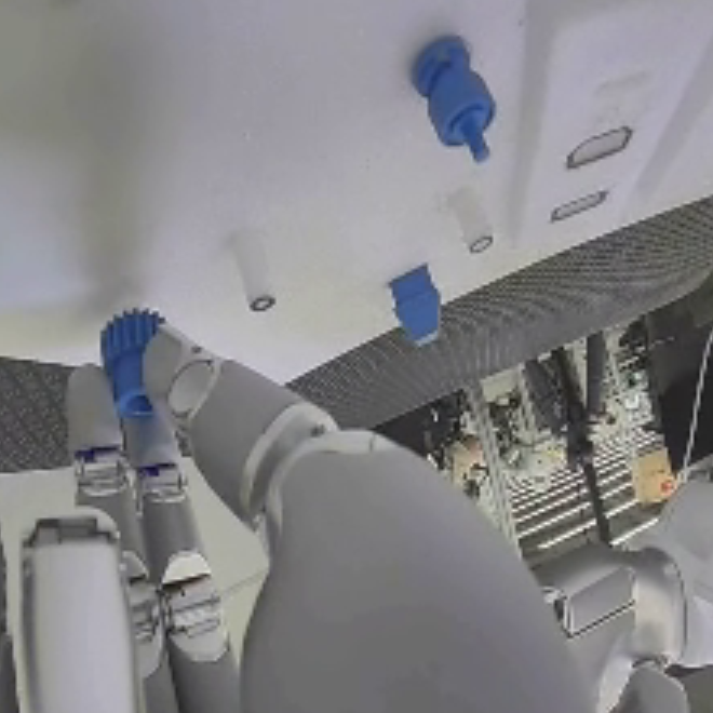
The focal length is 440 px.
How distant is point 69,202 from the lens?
0.086m

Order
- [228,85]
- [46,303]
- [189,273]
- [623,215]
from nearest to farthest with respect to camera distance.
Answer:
[228,85] < [46,303] < [189,273] < [623,215]

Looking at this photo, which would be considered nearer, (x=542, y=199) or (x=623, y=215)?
(x=542, y=199)

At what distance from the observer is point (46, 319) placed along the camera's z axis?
0.116 metres

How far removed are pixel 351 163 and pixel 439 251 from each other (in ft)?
0.277

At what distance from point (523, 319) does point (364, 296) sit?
0.233 m

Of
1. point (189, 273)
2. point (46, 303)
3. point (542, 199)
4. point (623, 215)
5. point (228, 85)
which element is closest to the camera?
point (228, 85)

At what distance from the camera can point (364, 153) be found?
123 mm

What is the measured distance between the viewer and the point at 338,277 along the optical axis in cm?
18.7

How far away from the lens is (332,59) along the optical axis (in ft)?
0.296

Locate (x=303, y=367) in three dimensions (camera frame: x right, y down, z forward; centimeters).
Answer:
(-3.4, 0.6, 28.0)

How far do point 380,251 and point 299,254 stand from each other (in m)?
0.038

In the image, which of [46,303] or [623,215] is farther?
[623,215]

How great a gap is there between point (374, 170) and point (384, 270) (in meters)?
0.069

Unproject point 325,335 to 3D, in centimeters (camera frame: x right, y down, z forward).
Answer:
(-1.7, -0.9, 24.5)

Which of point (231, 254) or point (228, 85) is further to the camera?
point (231, 254)

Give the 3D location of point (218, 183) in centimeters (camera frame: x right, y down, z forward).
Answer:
(-3.3, -3.7, 10.8)

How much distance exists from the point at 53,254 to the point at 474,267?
19.4cm

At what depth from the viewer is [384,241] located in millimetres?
173

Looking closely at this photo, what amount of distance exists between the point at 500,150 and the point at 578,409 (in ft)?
2.242

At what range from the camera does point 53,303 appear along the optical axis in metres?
0.112

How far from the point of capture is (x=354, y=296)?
21.2 centimetres

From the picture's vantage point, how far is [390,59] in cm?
9.7
